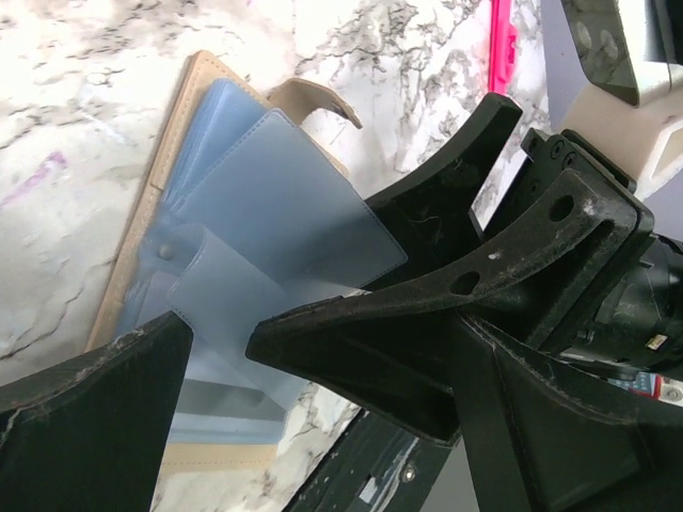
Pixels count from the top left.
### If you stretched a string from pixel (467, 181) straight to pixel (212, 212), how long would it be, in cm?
10.4

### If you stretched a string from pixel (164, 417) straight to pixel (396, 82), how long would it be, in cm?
24.5

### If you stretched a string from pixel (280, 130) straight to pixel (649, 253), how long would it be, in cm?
14.1

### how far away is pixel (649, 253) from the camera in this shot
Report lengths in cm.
16.3

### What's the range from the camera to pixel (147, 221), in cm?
17.0

